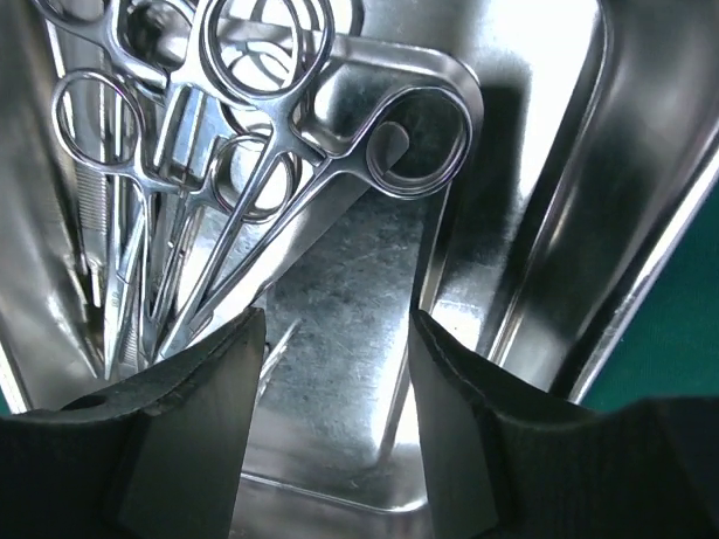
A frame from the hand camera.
what is distance between point (x=4, y=446) and point (x=228, y=101)
I need it in millimeters. Leave out the unit. Answer: 94
What's the length of the vector from point (x=368, y=145) to point (x=353, y=393)? I need it in millimeters. Leave out the unit. Answer: 98
Let me know the depth of point (x=353, y=393). I need it in millimeters. Leave out the unit. Answer: 175
What's the depth of point (x=440, y=250) in this frame? I need it in millimeters. Leave out the unit. Answer: 135
I'm checking: point (x=407, y=493) further than 150 mm from the camera? Write 1 for yes and 0 for no. Answer: 1
From the camera's viewpoint, is point (x=368, y=145) closer in than point (x=4, y=446)? Write 1 for yes and 0 for no. Answer: 0
What distance is there between point (x=440, y=250) and point (x=407, y=493)? I need it in millimeters. Leave out the unit. Answer: 127
